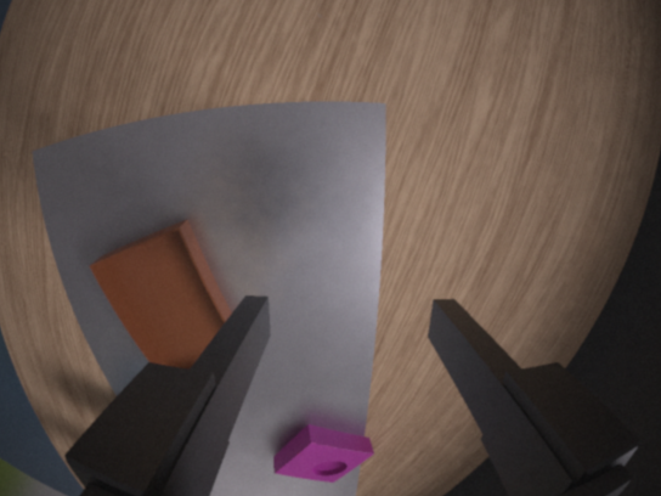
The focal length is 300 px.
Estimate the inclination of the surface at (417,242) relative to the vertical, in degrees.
90
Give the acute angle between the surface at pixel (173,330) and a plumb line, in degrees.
90
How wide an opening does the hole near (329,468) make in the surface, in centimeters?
4.1
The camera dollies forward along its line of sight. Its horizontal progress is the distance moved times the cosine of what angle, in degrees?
67
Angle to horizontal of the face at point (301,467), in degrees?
0
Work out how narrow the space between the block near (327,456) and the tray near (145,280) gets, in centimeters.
11.0
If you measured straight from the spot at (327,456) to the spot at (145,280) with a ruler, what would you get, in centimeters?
25.0
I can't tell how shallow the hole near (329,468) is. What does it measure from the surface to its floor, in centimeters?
0.8
